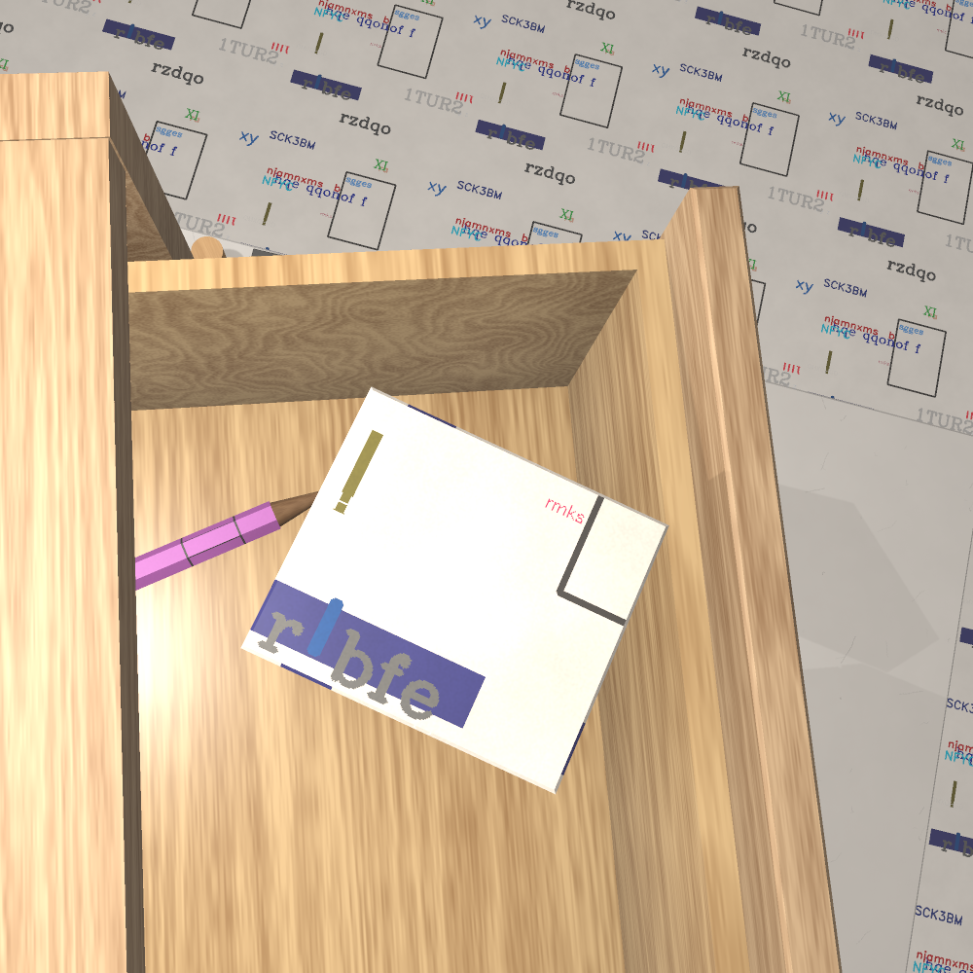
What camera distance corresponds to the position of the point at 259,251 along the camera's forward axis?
33.66 inches

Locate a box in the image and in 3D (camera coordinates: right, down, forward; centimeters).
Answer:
(458, 590), at (-0.6, 2.4, 24.4)

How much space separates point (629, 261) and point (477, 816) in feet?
0.62

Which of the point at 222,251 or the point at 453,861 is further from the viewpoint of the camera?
the point at 222,251

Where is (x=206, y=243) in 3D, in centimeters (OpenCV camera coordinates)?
(-22.6, -19.6, 86.8)

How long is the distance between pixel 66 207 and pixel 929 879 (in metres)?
1.82

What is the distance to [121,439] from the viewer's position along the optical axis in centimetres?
22.0

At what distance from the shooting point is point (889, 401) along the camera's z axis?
185.4cm

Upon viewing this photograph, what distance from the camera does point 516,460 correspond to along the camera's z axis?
0.25 metres

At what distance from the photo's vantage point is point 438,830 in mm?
356

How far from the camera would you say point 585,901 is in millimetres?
356

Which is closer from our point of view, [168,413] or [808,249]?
[168,413]

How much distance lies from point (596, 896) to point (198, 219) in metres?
1.64

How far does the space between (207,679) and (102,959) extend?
0.16 metres

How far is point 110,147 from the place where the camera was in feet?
0.75

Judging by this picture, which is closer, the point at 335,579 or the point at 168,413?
the point at 335,579

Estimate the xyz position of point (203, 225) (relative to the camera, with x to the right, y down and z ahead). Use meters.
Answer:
(-0.473, -0.437, 1.802)

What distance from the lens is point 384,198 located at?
6.034 feet
